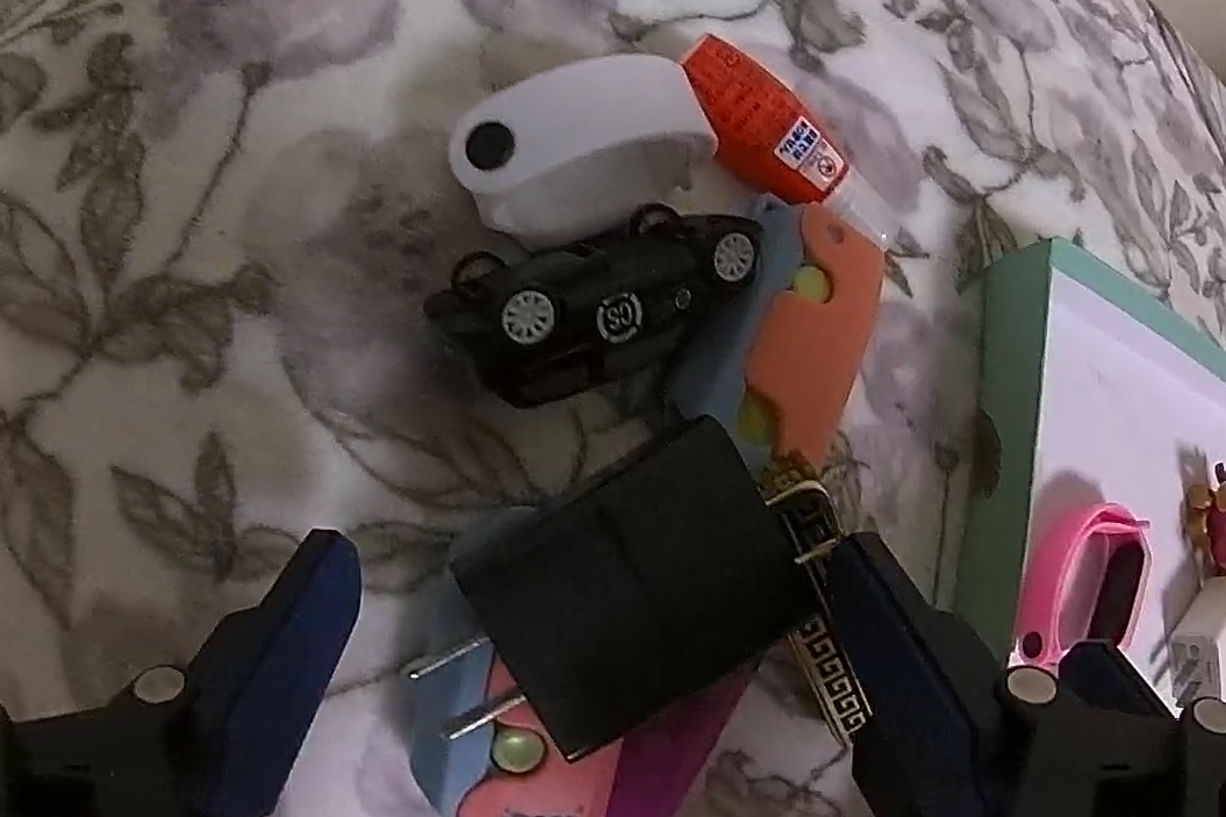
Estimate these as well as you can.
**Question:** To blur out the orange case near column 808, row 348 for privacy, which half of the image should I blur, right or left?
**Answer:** Right.

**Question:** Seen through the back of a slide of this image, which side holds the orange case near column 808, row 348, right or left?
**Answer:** Left.

